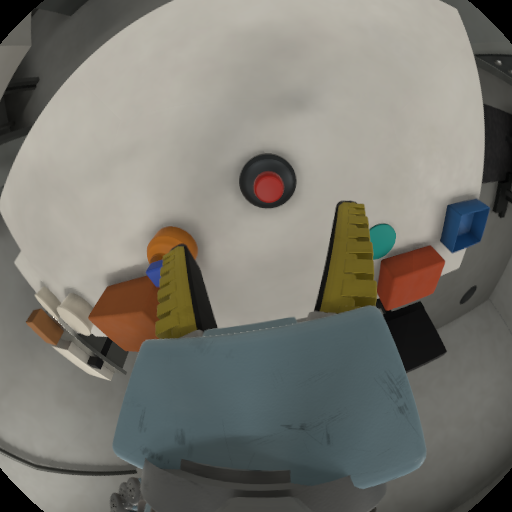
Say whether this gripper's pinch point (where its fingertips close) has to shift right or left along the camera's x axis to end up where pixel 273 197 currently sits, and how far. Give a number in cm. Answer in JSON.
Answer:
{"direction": "right", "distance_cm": 2.3}

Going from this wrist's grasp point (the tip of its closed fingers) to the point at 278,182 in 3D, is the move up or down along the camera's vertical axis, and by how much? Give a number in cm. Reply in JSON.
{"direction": "up", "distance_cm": 9.8}

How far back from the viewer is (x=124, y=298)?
0.426m

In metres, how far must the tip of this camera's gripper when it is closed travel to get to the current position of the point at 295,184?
0.227

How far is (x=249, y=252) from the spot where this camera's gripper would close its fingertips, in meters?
0.299

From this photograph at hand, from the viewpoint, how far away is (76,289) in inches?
21.74

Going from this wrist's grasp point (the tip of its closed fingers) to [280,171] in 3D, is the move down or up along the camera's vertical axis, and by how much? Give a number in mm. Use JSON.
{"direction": "up", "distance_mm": 126}

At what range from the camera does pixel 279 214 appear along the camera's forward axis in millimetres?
383

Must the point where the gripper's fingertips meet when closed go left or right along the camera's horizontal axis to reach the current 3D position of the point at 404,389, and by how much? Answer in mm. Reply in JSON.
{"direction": "right", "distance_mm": 26}

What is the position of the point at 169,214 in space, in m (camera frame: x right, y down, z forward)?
(-0.179, -0.086, 0.383)

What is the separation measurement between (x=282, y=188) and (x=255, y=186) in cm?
4.1

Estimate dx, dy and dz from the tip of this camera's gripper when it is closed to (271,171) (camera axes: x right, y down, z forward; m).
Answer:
(0.021, -0.126, 0.167)

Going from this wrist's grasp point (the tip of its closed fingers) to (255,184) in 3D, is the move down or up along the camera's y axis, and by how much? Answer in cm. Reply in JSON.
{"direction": "up", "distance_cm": 9.7}

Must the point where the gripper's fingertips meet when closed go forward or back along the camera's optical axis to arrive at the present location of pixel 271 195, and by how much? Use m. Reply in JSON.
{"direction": "forward", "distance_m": 0.159}

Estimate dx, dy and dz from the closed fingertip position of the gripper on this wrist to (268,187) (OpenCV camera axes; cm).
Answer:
(1.5, -9.2, 15.1)

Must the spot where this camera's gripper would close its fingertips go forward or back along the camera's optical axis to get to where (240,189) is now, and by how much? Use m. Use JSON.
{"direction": "forward", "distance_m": 0.196}

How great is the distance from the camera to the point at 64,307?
19.56 inches

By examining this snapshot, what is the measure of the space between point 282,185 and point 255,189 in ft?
0.137

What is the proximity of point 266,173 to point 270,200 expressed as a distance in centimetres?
4.3

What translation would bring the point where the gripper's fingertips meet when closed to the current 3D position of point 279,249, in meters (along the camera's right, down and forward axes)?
(0.047, -0.002, 0.293)
